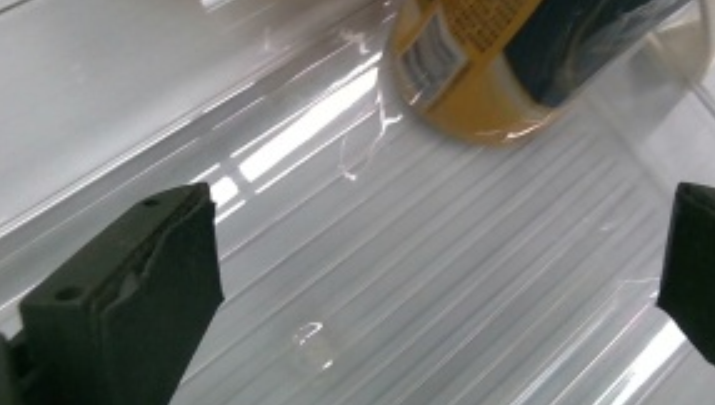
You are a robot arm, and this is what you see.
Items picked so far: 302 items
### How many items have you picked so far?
I have picked 302 items so far.

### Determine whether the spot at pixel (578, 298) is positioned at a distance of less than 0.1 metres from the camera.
no

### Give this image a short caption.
Gripper above a clear ridged surface

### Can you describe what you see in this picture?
Two dark gripper fingers are spread over a shiny, ridged clear plastic surface, with a yellow and dark item with a barcode and plastic wrapping near the top.

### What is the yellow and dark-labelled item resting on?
A clear, ridged plastic surface

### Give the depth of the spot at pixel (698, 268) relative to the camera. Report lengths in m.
0.082

